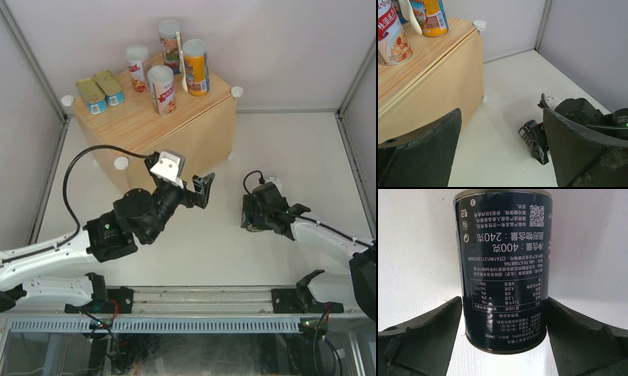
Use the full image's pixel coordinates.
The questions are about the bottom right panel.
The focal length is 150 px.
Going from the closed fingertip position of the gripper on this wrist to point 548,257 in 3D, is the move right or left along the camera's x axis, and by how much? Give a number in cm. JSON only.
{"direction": "right", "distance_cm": 3.4}

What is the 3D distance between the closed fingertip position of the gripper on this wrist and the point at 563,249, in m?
0.079

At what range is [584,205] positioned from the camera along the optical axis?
140mm

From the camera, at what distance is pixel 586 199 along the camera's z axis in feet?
0.454

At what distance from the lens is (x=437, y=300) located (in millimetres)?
190

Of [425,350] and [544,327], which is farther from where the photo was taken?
[544,327]

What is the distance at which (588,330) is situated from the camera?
0.229 feet

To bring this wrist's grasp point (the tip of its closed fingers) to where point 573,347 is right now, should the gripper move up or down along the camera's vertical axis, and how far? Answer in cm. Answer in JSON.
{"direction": "down", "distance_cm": 2.0}

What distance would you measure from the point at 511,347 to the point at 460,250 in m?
0.078

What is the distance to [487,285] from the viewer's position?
0.099 m

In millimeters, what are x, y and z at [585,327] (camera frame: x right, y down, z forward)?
(40, 22, 74)

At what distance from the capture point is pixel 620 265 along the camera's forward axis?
149 millimetres

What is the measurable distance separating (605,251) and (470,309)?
0.138 m

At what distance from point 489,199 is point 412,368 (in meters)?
0.096

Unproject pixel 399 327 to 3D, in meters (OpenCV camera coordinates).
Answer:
(-0.054, 0.023, 0.077)

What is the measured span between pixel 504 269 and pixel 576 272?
9.8cm

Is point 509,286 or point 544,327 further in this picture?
point 544,327

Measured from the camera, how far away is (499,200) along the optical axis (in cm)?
8.4

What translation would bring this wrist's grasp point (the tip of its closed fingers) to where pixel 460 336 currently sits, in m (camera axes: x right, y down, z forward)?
(-0.056, 0.054, 0.050)

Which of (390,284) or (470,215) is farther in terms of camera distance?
(390,284)

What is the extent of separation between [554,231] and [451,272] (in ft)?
0.395

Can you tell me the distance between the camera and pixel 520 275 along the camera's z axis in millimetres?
96

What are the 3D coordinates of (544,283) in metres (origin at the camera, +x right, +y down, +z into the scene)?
(0.028, 0.001, 0.109)

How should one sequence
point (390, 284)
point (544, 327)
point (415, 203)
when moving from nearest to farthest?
point (544, 327) → point (415, 203) → point (390, 284)

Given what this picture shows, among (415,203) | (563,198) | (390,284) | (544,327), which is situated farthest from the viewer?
(390,284)

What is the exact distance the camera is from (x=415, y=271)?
183 millimetres

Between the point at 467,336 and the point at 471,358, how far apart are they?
100 millimetres
